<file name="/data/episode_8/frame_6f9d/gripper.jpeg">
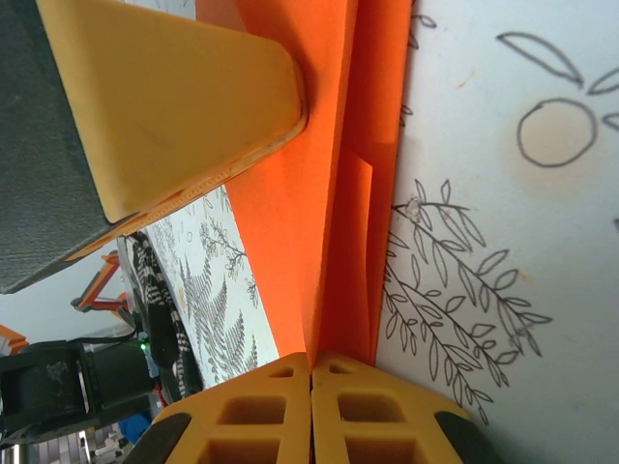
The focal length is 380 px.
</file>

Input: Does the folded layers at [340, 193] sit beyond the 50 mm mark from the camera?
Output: yep
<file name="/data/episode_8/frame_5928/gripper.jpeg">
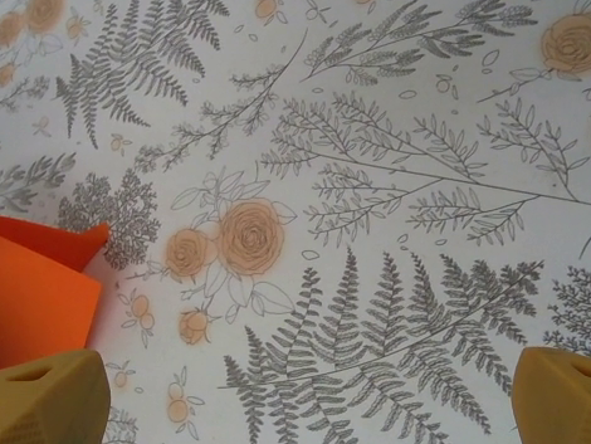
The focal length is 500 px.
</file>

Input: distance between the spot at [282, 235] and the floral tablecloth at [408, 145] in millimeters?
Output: Estimated: 76 mm.
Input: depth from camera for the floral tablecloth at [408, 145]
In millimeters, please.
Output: I'd say 228 mm.
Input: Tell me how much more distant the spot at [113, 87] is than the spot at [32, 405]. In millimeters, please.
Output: Approximately 244 mm.
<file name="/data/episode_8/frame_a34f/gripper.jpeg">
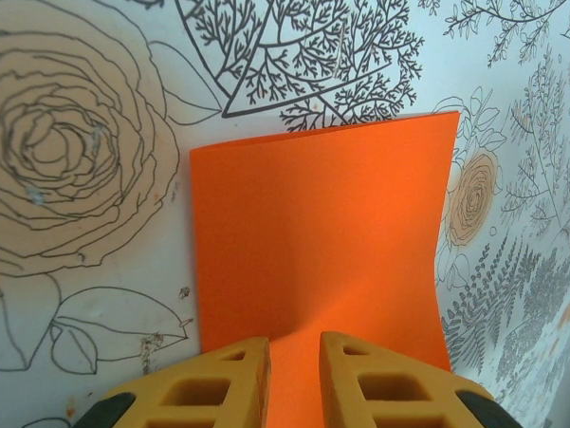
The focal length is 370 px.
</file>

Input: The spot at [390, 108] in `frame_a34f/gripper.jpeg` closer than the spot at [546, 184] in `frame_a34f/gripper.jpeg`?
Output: yep
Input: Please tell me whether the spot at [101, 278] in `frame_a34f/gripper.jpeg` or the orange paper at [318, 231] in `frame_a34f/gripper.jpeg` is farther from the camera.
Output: Probably the orange paper at [318, 231] in `frame_a34f/gripper.jpeg`.
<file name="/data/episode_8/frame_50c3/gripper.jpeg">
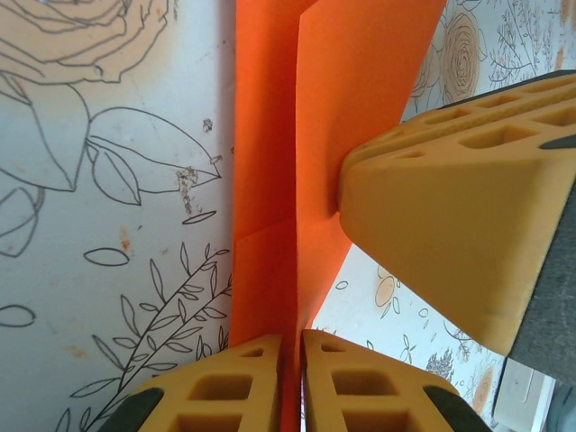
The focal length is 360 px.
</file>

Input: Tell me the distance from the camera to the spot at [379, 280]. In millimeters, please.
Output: It's about 129 mm away.
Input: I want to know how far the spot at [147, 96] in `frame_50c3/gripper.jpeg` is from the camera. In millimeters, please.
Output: It's 62 mm away.
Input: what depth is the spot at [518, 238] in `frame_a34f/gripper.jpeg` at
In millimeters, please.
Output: It's 204 mm away.
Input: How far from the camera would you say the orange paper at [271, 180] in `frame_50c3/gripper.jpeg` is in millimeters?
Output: Close to 82 mm.
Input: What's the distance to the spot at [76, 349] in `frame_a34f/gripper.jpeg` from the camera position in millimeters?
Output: 63 mm from the camera.
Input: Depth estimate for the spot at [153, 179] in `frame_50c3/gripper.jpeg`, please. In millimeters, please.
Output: Looks like 65 mm.
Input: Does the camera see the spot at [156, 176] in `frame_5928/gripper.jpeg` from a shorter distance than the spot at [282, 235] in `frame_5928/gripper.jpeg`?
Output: nope
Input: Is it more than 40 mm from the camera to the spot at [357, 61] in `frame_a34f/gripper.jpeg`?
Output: yep
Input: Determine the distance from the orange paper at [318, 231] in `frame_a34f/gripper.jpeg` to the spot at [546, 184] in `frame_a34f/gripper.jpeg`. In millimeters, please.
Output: Roughly 186 mm.
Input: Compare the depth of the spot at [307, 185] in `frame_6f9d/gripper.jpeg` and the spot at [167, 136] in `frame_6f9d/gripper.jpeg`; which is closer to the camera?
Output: That's the spot at [167, 136] in `frame_6f9d/gripper.jpeg`.
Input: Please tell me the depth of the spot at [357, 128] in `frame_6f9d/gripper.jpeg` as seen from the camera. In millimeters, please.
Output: Roughly 70 mm.
